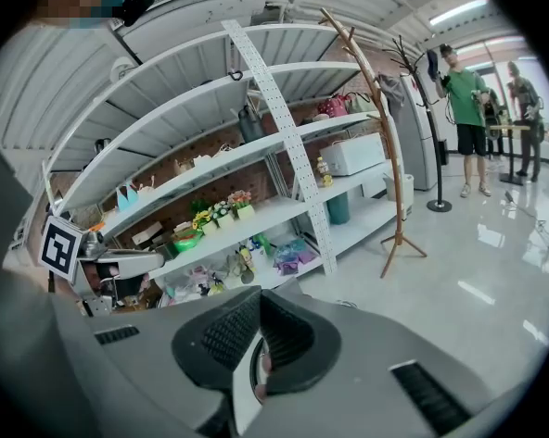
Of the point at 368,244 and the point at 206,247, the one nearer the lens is the point at 206,247.
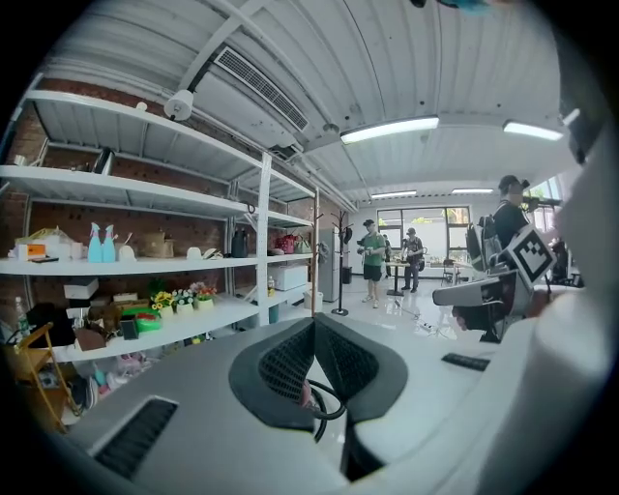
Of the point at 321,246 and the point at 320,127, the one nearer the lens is the point at 321,246.
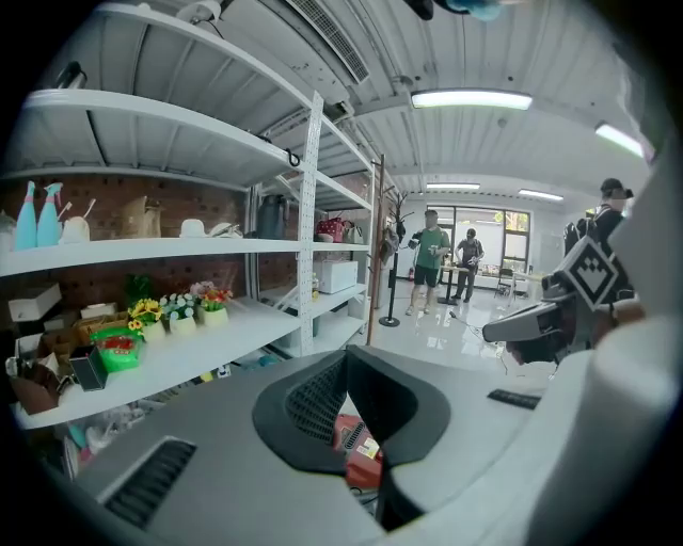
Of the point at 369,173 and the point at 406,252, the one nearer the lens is the point at 369,173.
